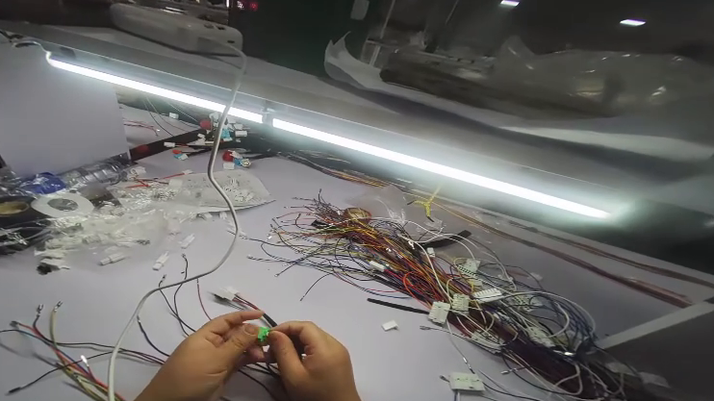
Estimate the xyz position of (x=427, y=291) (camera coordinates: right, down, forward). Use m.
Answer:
(0.108, 0.194, 0.499)

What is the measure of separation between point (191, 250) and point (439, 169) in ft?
1.34

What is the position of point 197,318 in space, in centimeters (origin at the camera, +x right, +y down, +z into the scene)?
(-20.7, 20.4, 35.2)

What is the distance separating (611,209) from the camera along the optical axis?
259mm

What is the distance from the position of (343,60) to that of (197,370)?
39.6cm

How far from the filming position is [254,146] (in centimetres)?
85.7

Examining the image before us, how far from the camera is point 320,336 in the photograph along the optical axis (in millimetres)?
288

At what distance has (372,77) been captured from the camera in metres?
0.29

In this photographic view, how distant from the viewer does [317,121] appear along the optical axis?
10.68 inches

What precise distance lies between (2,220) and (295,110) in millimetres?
470

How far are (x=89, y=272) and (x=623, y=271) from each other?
3.371 feet

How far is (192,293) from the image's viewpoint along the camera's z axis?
0.38 m

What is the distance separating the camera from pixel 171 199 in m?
0.49

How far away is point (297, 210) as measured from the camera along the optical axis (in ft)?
2.10

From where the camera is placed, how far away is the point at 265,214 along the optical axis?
59.2 cm

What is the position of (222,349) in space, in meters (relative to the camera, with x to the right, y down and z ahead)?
(-0.124, 0.186, 0.254)

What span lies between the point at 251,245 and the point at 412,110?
15.63 inches
